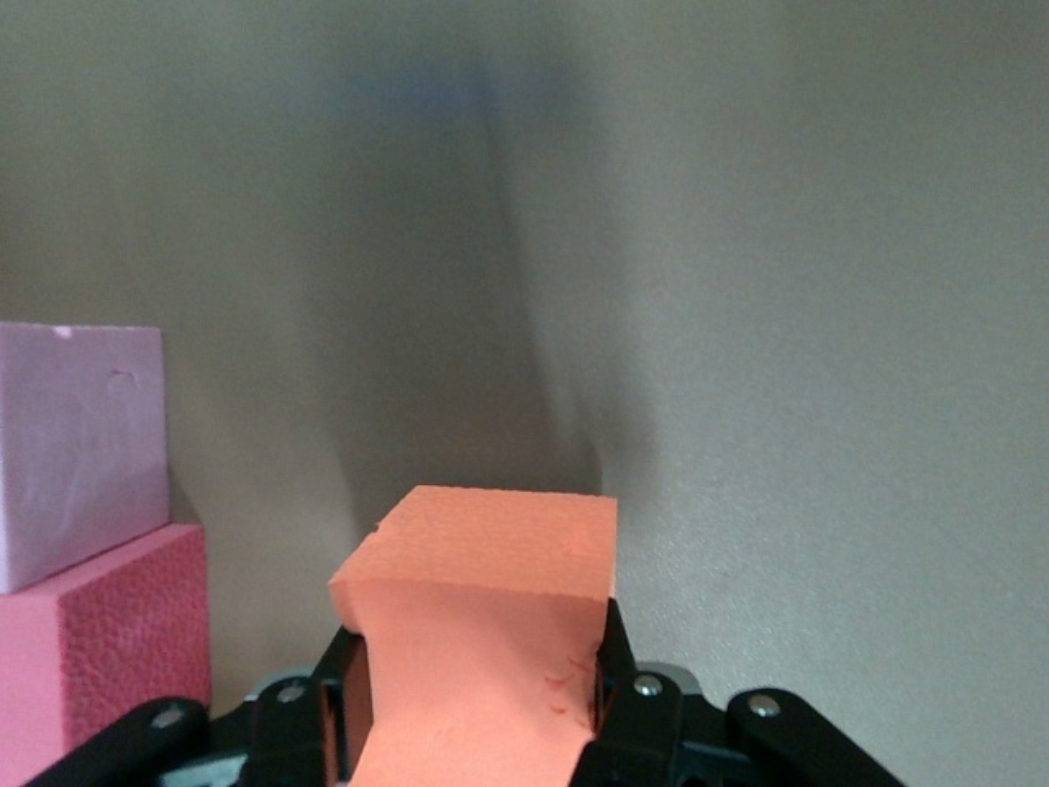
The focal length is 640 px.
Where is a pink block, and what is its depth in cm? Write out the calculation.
Position in the image: (82, 389)
Opposite edges: (85, 328), (85, 558)
Apparent span = 558 - 328 = 230 px
Actual span ~ 6.1 cm
Distance = focal length * actual span / apparent span = 640 * 6.1 / 230 = 17.0 cm
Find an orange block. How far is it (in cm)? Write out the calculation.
Position in the image: (476, 594)
Opposite edges: (364, 636), (600, 636)
Apparent span = 600 - 364 = 236 px
Actual span ~ 4.9 cm
Distance = focal length * actual span / apparent span = 640 * 4.9 / 236 = 13.3 cm
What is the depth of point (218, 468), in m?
0.203
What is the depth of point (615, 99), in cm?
18.6
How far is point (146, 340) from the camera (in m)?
0.193
